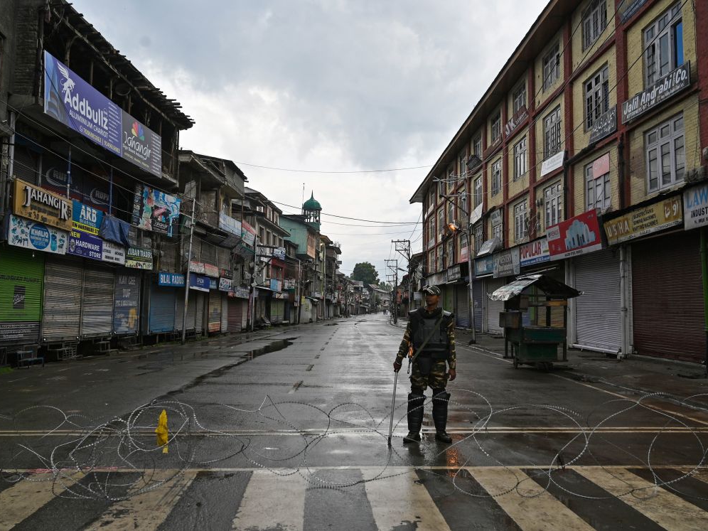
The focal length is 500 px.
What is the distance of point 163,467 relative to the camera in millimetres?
5285

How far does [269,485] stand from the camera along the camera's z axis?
4761mm

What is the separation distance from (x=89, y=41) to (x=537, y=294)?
1839 centimetres

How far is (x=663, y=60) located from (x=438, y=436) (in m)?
15.8

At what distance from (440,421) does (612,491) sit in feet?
7.22

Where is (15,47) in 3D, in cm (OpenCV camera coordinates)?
(-1057, -681, 1527)

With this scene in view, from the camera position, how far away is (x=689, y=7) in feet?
48.6

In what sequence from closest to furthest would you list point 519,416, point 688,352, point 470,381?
point 519,416 < point 470,381 < point 688,352

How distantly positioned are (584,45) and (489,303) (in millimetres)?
17075

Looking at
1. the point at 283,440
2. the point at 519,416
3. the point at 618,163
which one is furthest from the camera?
the point at 618,163

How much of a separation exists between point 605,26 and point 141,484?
2207cm

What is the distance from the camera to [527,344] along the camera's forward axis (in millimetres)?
14281

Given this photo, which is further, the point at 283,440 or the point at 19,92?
the point at 19,92

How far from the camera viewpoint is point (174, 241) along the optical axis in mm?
26836

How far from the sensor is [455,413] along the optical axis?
8.39m

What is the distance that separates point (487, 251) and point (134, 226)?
21.0 m

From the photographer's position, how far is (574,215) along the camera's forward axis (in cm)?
2185

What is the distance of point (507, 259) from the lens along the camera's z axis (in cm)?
2858

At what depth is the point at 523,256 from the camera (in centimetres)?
2613

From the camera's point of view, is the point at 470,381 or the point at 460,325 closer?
the point at 470,381

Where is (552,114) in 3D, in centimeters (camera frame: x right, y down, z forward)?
(958, -731, 2434)

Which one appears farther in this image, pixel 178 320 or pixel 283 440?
pixel 178 320

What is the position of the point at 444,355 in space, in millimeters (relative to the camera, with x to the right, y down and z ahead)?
(1204, 1193, 6668)
